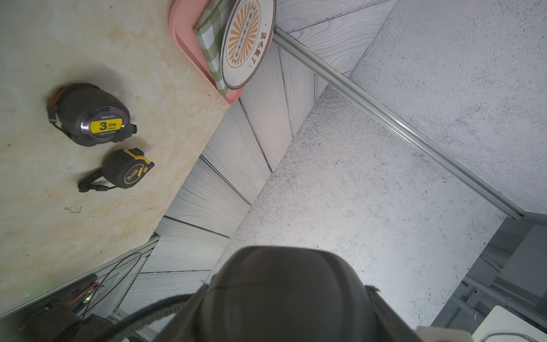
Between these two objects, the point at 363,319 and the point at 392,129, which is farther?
the point at 392,129

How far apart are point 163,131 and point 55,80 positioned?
7.14 inches

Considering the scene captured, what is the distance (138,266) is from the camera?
608 millimetres

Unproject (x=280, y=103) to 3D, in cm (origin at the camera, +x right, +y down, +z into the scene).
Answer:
(0.1, -23.1, 60.5)

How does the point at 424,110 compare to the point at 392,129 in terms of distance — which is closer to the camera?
the point at 424,110

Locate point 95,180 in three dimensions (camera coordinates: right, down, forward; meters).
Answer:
(-0.284, -0.002, 0.292)

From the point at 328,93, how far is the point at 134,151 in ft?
1.782

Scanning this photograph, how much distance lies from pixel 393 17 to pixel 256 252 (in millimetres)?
493

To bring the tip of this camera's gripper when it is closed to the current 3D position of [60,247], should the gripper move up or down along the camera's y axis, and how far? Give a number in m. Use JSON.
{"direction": "down", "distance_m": 0.052}

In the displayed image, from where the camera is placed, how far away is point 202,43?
0.309 metres

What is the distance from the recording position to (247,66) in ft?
1.477

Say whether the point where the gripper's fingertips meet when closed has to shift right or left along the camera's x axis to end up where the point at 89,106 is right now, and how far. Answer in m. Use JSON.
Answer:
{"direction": "left", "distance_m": 0.200}

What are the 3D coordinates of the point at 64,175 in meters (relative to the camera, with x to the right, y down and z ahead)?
(-0.290, -0.007, 0.257)

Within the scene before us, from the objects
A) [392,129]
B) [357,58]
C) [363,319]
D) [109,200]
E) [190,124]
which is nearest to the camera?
[363,319]

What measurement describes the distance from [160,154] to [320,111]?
0.470 meters

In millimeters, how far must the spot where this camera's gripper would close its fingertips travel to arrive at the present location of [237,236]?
579

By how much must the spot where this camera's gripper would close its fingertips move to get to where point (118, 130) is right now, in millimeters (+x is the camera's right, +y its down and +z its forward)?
(-202, -110, 143)

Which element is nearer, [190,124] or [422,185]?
[190,124]

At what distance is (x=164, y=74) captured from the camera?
0.303 meters

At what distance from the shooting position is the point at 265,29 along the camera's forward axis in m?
0.429

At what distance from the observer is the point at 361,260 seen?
0.631m

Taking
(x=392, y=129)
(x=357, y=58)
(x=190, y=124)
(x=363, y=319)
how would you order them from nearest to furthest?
1. (x=363, y=319)
2. (x=190, y=124)
3. (x=357, y=58)
4. (x=392, y=129)

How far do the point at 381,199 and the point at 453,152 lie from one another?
236 millimetres

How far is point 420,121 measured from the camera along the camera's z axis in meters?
0.553

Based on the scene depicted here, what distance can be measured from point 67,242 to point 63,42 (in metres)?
0.306

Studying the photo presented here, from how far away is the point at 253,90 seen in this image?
595 mm

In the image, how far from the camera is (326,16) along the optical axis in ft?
1.450
